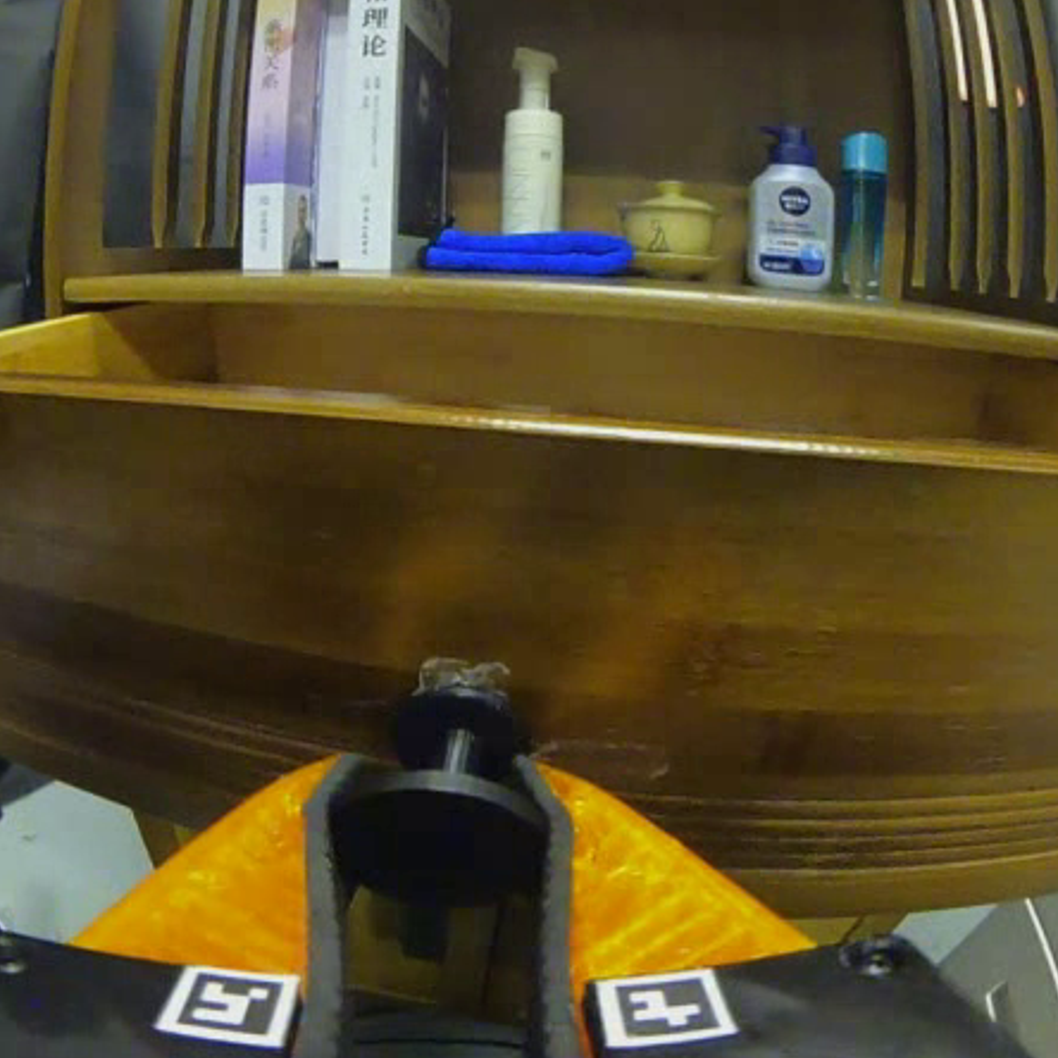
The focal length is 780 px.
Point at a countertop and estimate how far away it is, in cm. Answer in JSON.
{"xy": [935, 325], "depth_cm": 28.8}
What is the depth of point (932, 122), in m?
0.488
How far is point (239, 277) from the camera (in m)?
0.357
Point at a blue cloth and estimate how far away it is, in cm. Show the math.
Pixel: (527, 251)
Endpoints: (425, 252), (635, 256)
Apparent span = √((635 − 425)² + (256 − 252)²) = 210 px
Actual span ≈ 13.8 cm
Depth = focal length × actual span ÷ apparent span = 780 × 13.8 ÷ 210 = 51.3 cm
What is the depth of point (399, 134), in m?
0.465
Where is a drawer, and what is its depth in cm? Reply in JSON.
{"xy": [582, 599], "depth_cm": 14.6}
